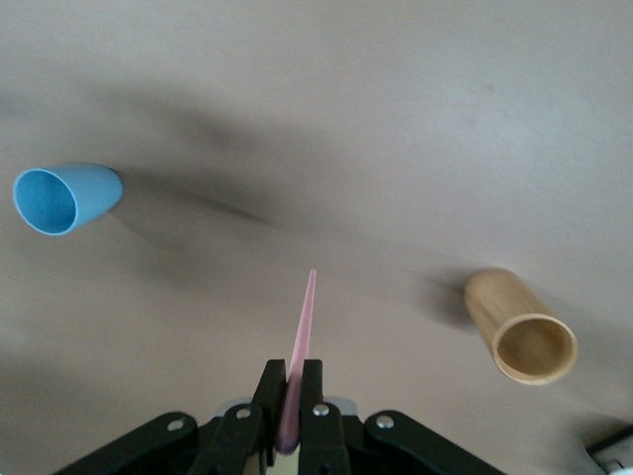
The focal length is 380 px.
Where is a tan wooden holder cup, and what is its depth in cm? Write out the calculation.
Location: (532, 346)
Edges: (467, 282), (561, 376)
Size in the image = sqrt((561 - 467)^2 + (376 - 282)^2) = 133 px
Physical size: about 14.6 cm
Distance = focal length * physical size / size in the image = 380 * 14.6 / 133 = 41.7 cm
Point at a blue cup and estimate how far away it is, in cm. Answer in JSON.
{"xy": [55, 198], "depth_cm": 47.7}
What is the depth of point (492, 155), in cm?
45.0
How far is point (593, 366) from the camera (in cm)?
51.4
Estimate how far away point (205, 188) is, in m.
0.510
